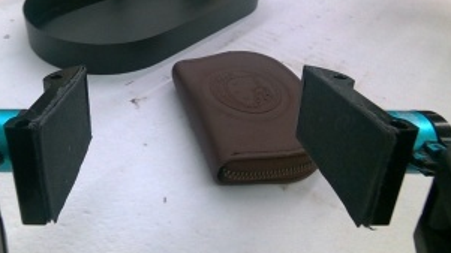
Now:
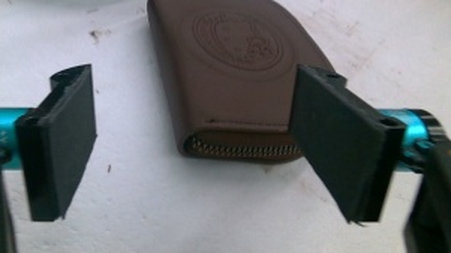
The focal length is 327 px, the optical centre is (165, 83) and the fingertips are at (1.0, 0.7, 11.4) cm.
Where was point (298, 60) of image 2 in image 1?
[294, 100]
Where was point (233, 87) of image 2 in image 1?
[247, 127]
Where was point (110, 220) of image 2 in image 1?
[172, 236]
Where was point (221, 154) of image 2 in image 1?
[246, 179]
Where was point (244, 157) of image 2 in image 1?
[265, 179]
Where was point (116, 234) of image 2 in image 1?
[178, 245]
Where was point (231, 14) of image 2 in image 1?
[237, 72]
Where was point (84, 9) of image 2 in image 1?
[123, 83]
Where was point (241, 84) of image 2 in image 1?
[253, 124]
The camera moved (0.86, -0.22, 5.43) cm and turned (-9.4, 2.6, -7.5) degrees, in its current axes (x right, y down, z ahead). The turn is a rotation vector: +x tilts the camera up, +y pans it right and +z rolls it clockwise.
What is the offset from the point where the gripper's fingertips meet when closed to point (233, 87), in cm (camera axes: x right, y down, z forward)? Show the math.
Same point in image 1: (247, 127)
Lens distortion: small
With the camera's turn undone = (247, 127) rotated by (9.4, -2.6, 7.5) degrees = (228, 82)
Parallax in x = 228 - 233 = -5 px, too small to triangulate
Estimated depth ≈ 14.7 cm
Right of the camera = (x - centre x) * depth / focal length = (233 - 165) * 14.7 / 327 = 3.1 cm
Down from the camera = (y - centre y) * depth / focal length = (87 - 83) * 14.7 / 327 = 0.2 cm
From the fingertips = (right, down, depth) - fingertips = (3.1, 0.2, 14.7) - (1.0, 0.7, 11.4) = (2.1, -0.5, 3.3) cm
Between the fingers? no
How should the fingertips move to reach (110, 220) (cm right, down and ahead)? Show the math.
Same point in image 1: (172, 236)
Lens distortion: small
With the camera's turn undone = (172, 236) rotated by (9.4, -2.6, 7.5) degrees = (142, 174)
Parallax in y = 174 - 220 = -46 px
Pixels from centre = 174 - 83 = 91 px
Depth = (focal length * move down - pixels from centre * move ahead) / parallax = (327 * (-0.22) - 91 * 5.43) / (-46) = (-71.94 - 494.13) / (-46) = -566.07 / (-46) = 12.3 cm
Right of the camera = (x - centre x) * depth / focal length = (110 - 165) * 12.3 / 327 = -2.1 cm
Down from the camera = (y - centre y) * depth / focal length = (220 - 83) * 12.3 / 327 = 5.2 cm
From the fingertips = (right, down, depth) - fingertips = (-2.1, 5.2, 12.3) - (1.0, 0.7, 11.4) = (-3.1, 4.5, 0.9) cm
Between the fingers? no
